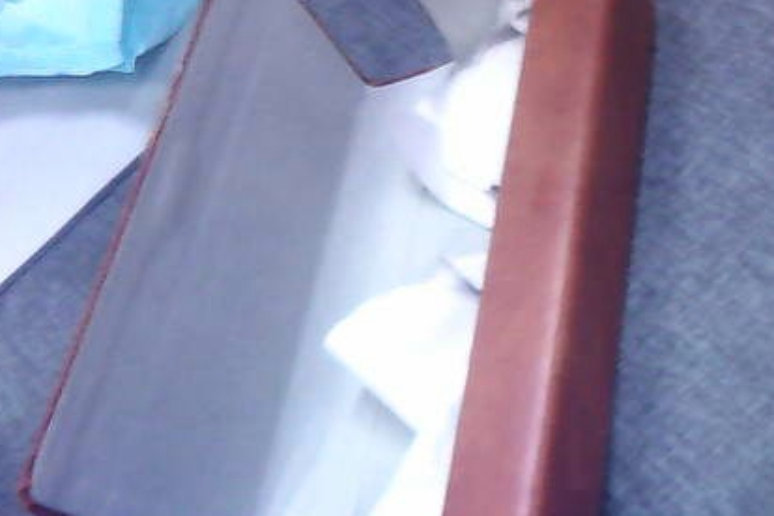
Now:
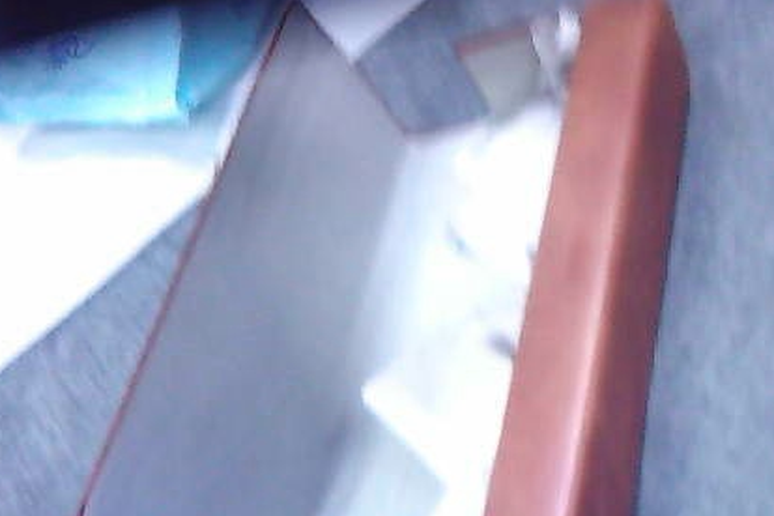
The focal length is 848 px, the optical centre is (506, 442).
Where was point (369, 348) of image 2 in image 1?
[329, 298]
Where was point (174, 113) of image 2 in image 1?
[120, 61]
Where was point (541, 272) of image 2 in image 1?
[505, 207]
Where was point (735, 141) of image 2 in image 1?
[699, 76]
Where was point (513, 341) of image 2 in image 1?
[479, 282]
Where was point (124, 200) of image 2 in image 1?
[73, 156]
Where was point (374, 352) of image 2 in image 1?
[335, 302]
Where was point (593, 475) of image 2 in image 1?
[559, 414]
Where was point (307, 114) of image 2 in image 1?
[258, 53]
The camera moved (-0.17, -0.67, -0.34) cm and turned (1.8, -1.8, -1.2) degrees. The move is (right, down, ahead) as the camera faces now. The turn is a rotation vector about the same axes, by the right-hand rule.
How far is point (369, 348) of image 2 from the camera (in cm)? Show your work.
Same point in image 1: (329, 298)
Lens distortion: small
Without the rotation = (329, 298) rotated by (-1.8, 1.8, 1.2) degrees = (360, 323)
Parallax in y = 323 − 348 = -25 px
Pixels from centre = 323 − 442 = -119 px
Depth = (focal length × move down − pixels from centre × move ahead) / parallax = (848 × (-0.67) − (-119) × (-0.34)) / (-25) = (-568.16 − 40.46) / (-25) = -608.62 / (-25) = 24.3 cm
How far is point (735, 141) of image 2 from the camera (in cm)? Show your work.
Same point in image 1: (699, 76)
Lens distortion: small
Without the rotation = (699, 76) rotated by (-1.8, 1.8, 1.2) degrees = (732, 109)
Parallax in y = 109 − 141 = -32 px
Pixels from centre = 109 − 442 = -333 px
Depth = (focal length × move down − pixels from centre × move ahead) / parallax = (848 × (-0.67) − (-333) × (-0.34)) / (-32) = (-568.16 − 113.22) / (-32) = -681.38 / (-32) = 21.3 cm
